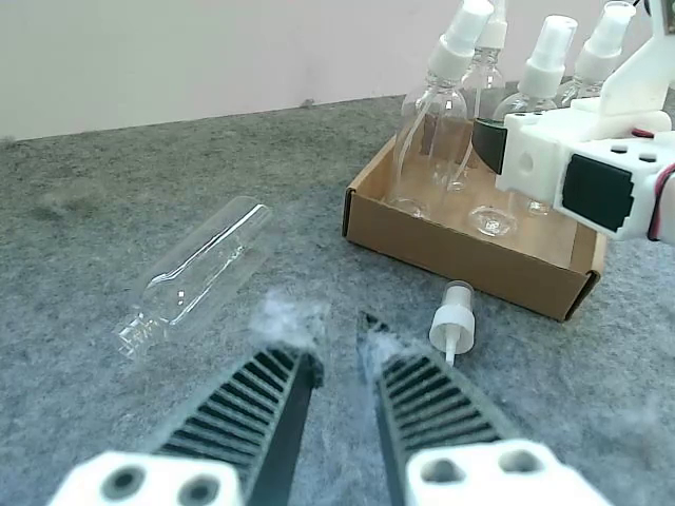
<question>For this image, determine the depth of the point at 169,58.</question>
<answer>around 40.5 centimeters</answer>
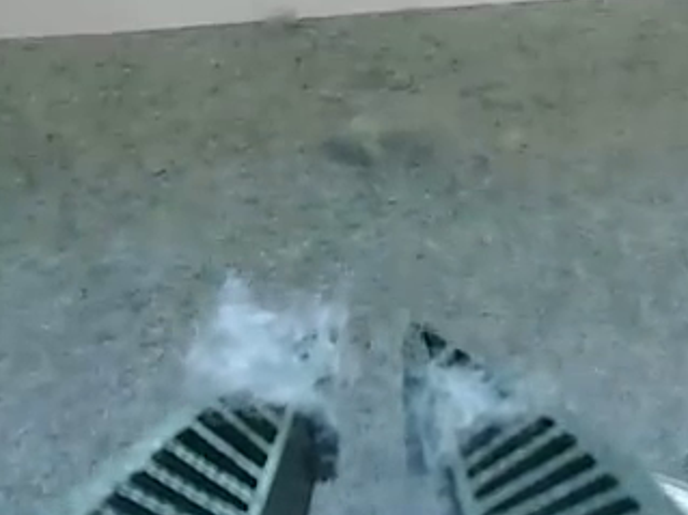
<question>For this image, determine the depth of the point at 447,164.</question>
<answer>around 35.0 centimeters</answer>
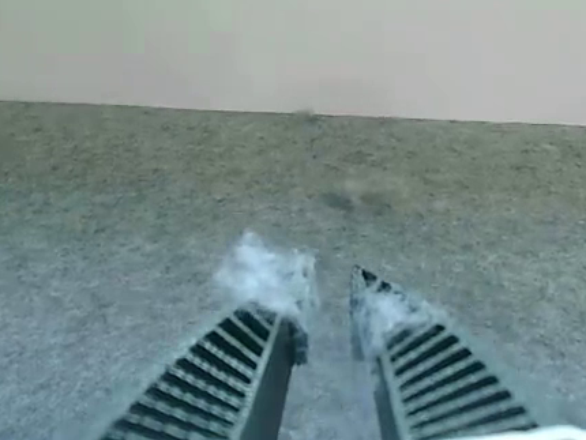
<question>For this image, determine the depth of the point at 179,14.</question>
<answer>around 42.4 centimeters</answer>
